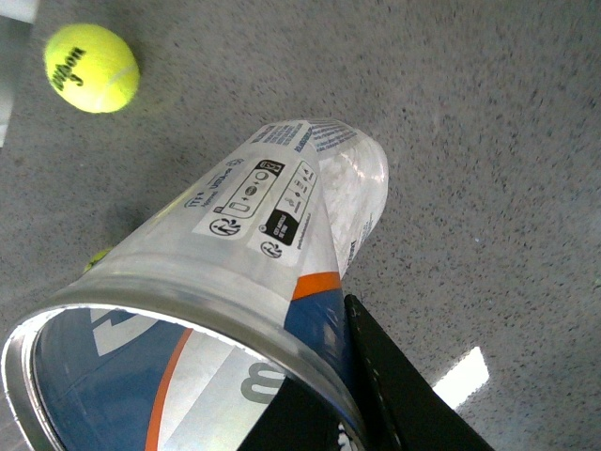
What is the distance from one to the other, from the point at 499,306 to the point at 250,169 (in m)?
0.270

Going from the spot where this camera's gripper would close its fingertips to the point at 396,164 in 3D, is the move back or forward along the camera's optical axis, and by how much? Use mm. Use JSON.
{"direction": "forward", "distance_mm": 192}

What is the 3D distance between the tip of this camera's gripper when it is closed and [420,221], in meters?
0.216

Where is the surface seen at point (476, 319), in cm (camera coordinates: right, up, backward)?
(14.3, -7.2, -30.3)

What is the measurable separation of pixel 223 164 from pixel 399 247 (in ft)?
0.740

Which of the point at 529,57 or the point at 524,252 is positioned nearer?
the point at 529,57

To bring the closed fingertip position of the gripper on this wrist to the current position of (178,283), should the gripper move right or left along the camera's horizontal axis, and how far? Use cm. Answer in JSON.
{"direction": "left", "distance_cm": 3.0}

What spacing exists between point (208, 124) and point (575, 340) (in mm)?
348

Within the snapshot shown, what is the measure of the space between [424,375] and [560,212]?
0.560 ft

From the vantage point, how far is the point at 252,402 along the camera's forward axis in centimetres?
10.2

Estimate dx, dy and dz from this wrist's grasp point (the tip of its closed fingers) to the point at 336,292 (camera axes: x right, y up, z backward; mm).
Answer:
(-1, 8, 19)

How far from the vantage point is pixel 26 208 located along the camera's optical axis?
0.428m

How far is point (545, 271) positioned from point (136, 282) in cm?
30.2

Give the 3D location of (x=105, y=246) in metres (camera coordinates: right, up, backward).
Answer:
(-0.211, -0.017, -0.405)

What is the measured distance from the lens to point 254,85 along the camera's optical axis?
0.315 metres

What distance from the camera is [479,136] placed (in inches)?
10.66

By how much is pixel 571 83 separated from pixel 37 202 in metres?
0.514

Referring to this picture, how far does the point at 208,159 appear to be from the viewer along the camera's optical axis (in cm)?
34.4

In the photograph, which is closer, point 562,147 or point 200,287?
point 200,287

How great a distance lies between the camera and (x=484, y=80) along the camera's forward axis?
26.1 centimetres

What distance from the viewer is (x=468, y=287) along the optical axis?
299 millimetres

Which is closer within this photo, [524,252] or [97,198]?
[524,252]

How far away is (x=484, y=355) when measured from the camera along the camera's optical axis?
1.009ft

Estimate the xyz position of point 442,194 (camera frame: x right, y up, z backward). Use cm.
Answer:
(11.0, 2.8, -28.8)

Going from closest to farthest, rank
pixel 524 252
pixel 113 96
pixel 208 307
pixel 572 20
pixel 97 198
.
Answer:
pixel 208 307 < pixel 572 20 < pixel 524 252 < pixel 113 96 < pixel 97 198

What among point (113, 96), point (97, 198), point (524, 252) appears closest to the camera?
point (524, 252)

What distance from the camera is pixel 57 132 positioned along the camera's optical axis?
38.9cm
